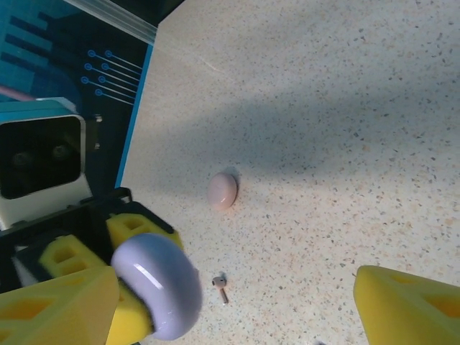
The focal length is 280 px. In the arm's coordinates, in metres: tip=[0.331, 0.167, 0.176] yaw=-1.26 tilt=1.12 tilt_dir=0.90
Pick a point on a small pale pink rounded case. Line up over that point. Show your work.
Small pale pink rounded case: at (221, 190)
Spot straight below the gripper: (414, 283)
Error right in the image ≈ -0.186 m
Error up in the image ≈ 0.113 m
Image right, in the arm's axes = (cos(yaw), sin(yaw)) = (cos(-1.26), sin(-1.26)) = (0.306, -0.952)
Image up, in the arm's axes = (-sin(yaw), cos(yaw)) = (0.952, 0.306)
Move = error right × image right + error up × image up = -0.186 × (0.306, -0.952) + 0.113 × (0.952, 0.306) = (0.051, 0.212) m
Target = tip + move = (0.331, 0.167) + (0.051, 0.212) = (0.382, 0.379) m
Length of the move = √(0.051² + 0.212²) = 0.218 m
Lined up already (within 0.02 m)? 0.218 ≥ 0.02, so no
